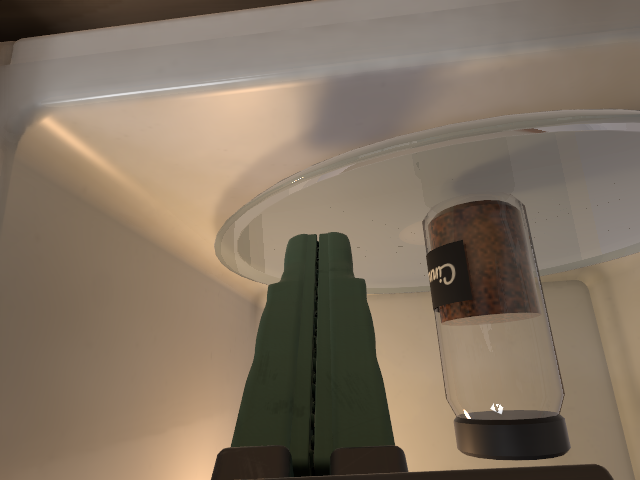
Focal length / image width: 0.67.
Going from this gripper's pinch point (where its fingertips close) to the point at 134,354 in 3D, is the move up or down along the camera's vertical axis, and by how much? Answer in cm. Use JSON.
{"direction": "down", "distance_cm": 4.4}

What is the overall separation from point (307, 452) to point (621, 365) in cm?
37.5

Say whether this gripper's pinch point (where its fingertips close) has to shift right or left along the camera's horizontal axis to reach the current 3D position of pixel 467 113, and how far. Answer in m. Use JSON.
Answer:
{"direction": "right", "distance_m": 0.049}

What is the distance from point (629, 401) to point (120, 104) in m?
0.408

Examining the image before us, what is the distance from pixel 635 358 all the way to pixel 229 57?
37.4 cm

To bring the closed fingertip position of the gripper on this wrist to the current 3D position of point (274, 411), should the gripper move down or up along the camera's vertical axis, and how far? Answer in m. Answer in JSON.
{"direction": "down", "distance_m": 0.028}

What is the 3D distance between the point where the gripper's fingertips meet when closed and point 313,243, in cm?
1.3

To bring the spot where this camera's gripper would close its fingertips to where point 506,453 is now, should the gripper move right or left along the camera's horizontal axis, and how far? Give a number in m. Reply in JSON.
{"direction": "right", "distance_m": 0.065}

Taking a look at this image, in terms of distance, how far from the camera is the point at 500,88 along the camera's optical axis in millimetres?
131

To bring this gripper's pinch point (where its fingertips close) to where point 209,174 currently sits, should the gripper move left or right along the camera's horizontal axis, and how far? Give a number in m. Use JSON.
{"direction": "left", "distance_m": 0.044}

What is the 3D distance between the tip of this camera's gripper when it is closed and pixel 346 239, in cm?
1.5

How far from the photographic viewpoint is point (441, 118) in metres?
0.145

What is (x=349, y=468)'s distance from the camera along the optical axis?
0.227 ft

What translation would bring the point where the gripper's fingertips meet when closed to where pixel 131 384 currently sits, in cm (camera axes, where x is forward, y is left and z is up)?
(1.2, 7.8, -5.5)

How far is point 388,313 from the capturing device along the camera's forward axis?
1.282 ft

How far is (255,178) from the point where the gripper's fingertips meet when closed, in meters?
0.042

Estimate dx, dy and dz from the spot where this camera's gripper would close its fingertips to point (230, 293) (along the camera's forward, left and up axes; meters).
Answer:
(0.158, 0.067, -0.035)

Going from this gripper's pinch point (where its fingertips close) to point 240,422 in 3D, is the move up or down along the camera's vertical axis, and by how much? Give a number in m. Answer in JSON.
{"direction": "down", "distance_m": 0.029}

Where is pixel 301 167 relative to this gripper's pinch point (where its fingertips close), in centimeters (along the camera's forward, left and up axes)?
(0.4, 0.7, 3.4)

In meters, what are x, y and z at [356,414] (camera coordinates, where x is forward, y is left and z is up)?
(0.081, -0.007, -0.032)
